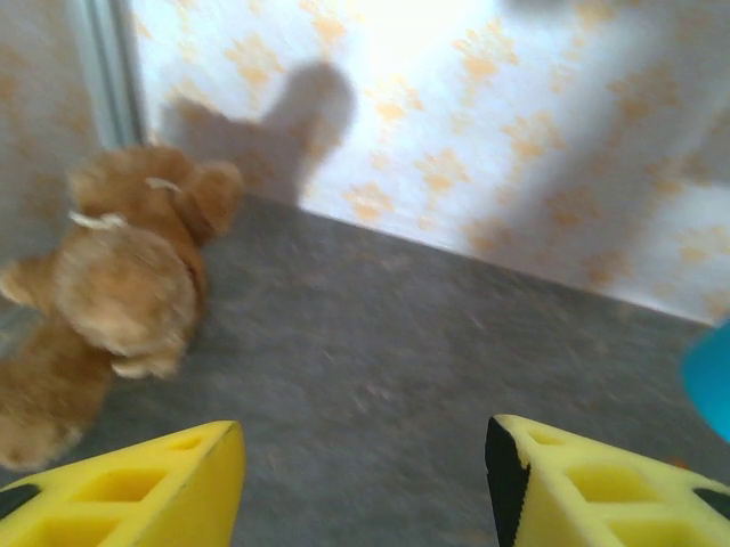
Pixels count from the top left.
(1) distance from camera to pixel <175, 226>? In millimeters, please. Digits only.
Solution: 345
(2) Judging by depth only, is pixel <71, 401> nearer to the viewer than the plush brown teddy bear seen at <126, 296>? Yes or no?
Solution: No
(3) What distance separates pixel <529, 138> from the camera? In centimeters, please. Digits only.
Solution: 43.8
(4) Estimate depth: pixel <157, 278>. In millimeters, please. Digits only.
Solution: 228
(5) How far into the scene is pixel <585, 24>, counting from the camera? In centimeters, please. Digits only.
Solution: 36.7
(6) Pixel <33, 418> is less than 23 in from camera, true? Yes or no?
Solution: Yes
